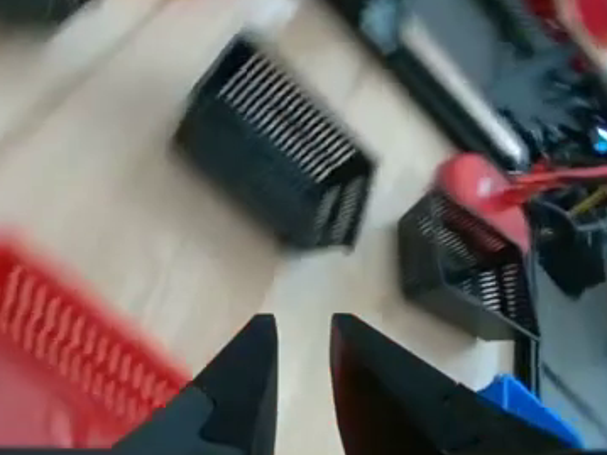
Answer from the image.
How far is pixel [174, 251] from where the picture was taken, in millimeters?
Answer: 344 millimeters
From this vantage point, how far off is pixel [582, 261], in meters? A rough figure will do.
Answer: 2.89 meters
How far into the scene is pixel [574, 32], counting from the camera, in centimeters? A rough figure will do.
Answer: 214 centimeters
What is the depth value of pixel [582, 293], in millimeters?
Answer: 3044 millimeters
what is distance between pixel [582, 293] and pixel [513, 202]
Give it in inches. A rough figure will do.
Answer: 107 inches
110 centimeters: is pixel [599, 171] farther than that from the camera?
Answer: nope
